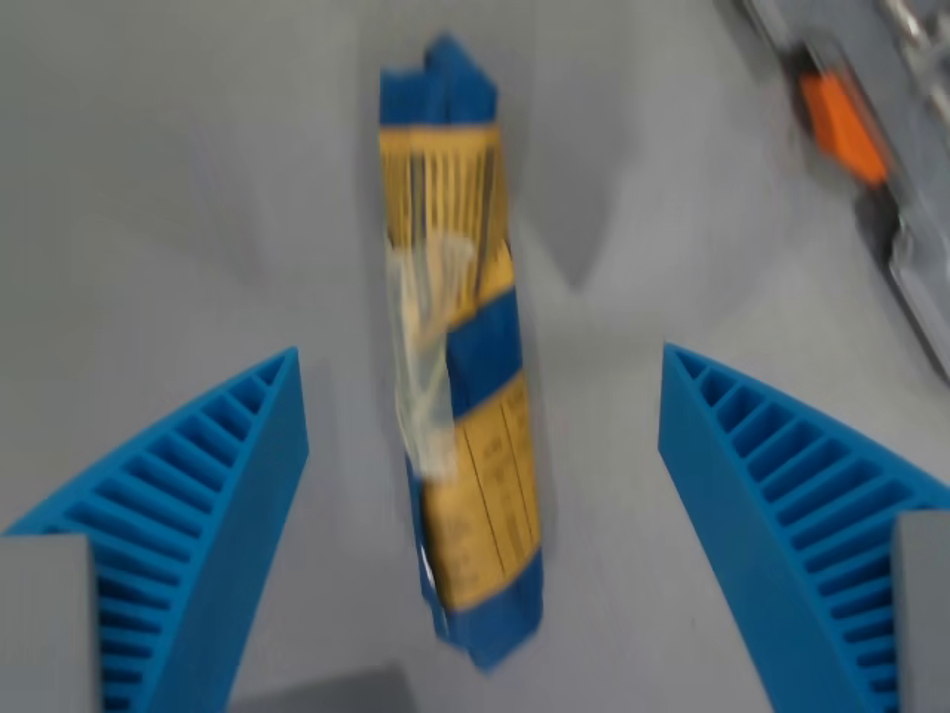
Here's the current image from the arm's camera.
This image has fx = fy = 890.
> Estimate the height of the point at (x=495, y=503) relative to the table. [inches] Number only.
1.1
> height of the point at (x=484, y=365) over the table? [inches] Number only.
1.0
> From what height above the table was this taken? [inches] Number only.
9.0
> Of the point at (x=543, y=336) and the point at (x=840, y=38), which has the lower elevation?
point at (x=543, y=336)
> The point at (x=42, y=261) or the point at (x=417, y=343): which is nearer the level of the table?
point at (x=42, y=261)
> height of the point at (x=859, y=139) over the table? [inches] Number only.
0.8
